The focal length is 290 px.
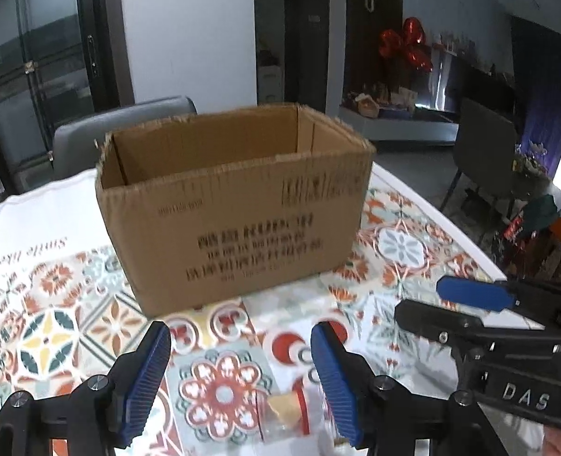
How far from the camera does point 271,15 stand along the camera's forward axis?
2894 millimetres

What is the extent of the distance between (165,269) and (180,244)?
0.03m

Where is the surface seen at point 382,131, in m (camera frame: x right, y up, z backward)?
(0.883, 0.822, -2.249)

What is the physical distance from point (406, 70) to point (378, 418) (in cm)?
286.5

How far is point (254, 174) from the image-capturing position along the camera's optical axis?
202mm

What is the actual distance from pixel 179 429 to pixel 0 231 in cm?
52.0

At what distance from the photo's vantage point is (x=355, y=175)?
0.24 m

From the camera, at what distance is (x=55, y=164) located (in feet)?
1.69

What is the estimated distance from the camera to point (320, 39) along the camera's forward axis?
94.64 inches

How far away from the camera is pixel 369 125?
2.16 metres

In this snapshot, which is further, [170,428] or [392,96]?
[392,96]

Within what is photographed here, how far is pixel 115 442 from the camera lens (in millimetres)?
52

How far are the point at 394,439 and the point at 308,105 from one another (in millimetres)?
3304

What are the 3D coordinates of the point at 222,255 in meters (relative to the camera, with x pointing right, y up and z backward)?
(-0.049, -0.023, -0.239)

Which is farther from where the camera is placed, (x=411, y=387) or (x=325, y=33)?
(x=325, y=33)

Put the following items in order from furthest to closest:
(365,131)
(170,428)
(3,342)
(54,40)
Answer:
(365,131) → (54,40) → (3,342) → (170,428)

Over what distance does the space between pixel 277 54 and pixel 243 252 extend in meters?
3.65

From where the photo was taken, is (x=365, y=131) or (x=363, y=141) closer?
(x=363, y=141)

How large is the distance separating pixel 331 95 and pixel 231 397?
9.143 ft

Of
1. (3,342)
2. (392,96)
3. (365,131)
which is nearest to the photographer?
(3,342)

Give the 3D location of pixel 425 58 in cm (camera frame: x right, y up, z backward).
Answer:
(134.9, 153.1, -202.5)

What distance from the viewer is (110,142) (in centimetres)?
24.5

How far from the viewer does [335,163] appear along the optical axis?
0.741 ft
